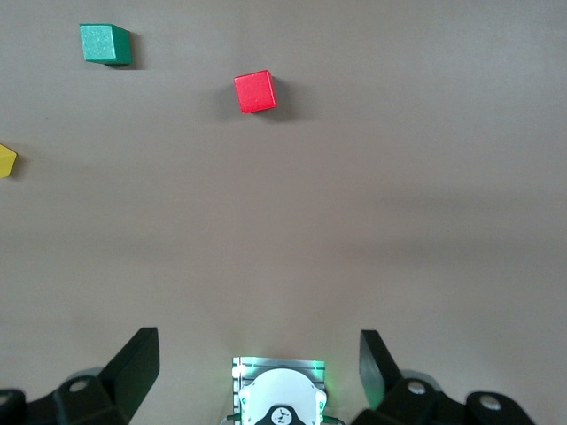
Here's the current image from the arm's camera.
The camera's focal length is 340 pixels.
The spot at pixel column 96, row 321 sits 70.1 centimetres from the camera.
The camera is separated from the spot at pixel column 53, row 393 by 10.4 centimetres.
The distance from the spot at pixel column 312, row 233 to the spot at pixel column 290, row 377 is 31.1 centimetres.
Between the spot at pixel column 96, row 321 and the spot at pixel column 168, row 144, the distance is 40.7 centimetres.
Between the spot at pixel column 290, row 377 and the spot at pixel column 13, row 61, the one that comes first in depth is the spot at pixel column 13, row 61.
The spot at pixel column 312, row 233 appears at a camera distance of 62.4 centimetres.
Measured from the camera, the spot at pixel column 164, row 58 is 54.6 centimetres away.
Taking depth into account, the spot at pixel column 164, row 58 and the spot at pixel column 13, row 61 are 25.0 centimetres apart.
